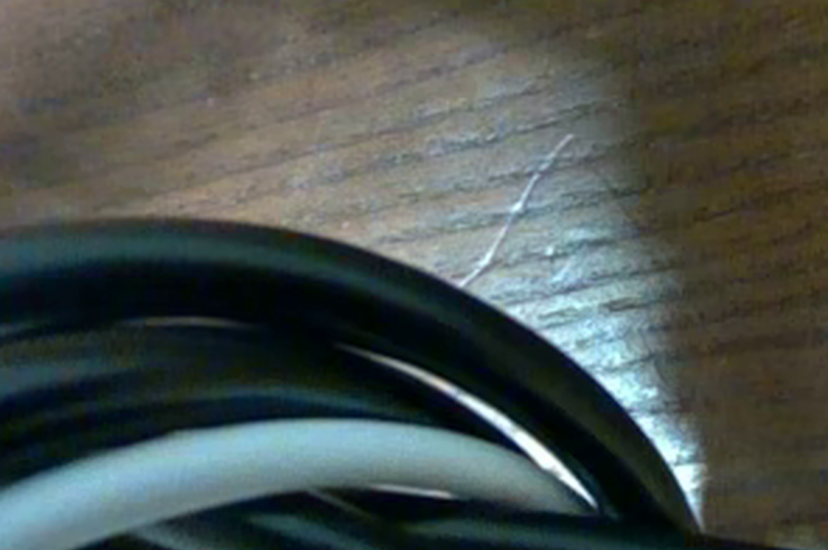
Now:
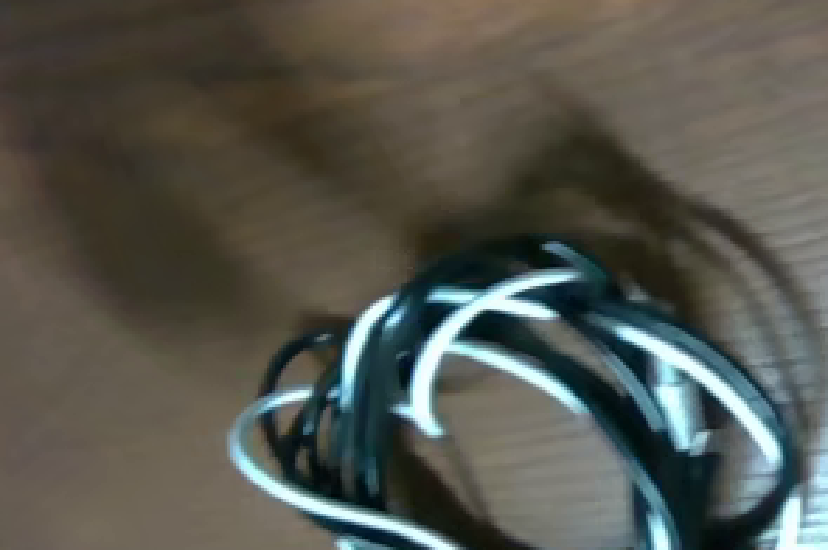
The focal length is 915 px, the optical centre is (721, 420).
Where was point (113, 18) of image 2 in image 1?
out of view
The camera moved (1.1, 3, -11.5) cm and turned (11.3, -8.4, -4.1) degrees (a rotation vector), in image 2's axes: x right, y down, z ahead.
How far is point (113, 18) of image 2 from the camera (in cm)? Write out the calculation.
Same point in image 1: out of view, so can't triangulate
Depth ~ 24.0 cm
